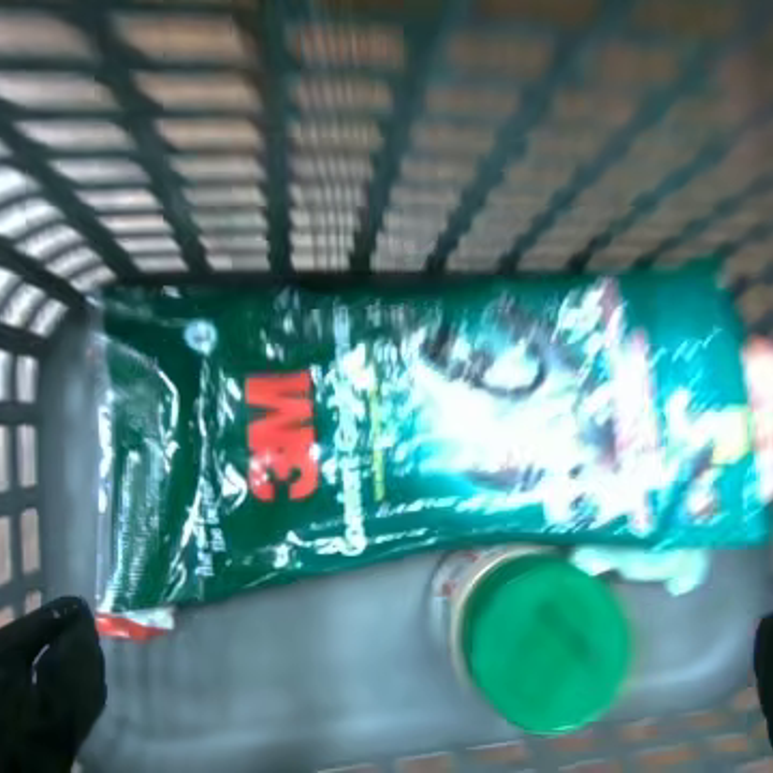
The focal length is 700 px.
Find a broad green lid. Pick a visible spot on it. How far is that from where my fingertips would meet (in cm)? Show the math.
Where the fingertips would meet: pixel (433, 634), depth ≈ 9.5 cm
Broad green lid: pixel (546, 623), depth ≈ 26.7 cm
Forward = object depth - fingertip depth = 26.7 - 9.5 = 17.2 cm
Right of the fingertips ≈ 4.1 cm
Down from the fingertips ≈ 5.7 cm
Straight-line distance = √(forward² + right² + down²) = √(17.2² + 4.1² + 5.7²) = 18.6 cm
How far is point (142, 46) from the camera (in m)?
0.15
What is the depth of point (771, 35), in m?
0.17
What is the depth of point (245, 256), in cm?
29.7
